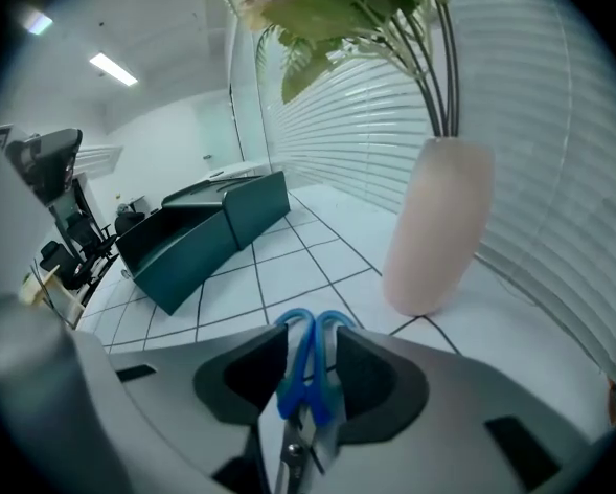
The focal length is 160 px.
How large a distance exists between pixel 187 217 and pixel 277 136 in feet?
2.563

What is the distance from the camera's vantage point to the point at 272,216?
0.893 ft

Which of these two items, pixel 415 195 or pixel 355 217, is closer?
pixel 415 195

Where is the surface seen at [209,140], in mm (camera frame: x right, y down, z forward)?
(-2373, -2542, 3015)

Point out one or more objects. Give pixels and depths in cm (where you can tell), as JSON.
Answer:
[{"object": "blue-handled metal scissors", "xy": [297, 386]}, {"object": "white gridded counter", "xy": [238, 292], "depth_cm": 15.5}, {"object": "pale pink vase", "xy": [437, 225], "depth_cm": 7.0}]

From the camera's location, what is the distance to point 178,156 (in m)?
2.863

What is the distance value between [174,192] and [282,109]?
14.072 feet

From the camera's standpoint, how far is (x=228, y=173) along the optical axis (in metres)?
1.271

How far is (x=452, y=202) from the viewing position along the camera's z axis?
61 mm

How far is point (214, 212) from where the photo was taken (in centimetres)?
19.8

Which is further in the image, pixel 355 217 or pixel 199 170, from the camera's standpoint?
pixel 199 170

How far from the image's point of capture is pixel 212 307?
0.141 metres

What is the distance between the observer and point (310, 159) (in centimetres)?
55.8

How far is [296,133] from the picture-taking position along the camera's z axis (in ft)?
1.875

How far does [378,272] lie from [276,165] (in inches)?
41.28

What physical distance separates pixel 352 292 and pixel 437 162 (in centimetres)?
12.2

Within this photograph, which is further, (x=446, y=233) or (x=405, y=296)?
(x=405, y=296)

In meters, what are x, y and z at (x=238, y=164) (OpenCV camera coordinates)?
(-0.938, -1.109, 1.898)
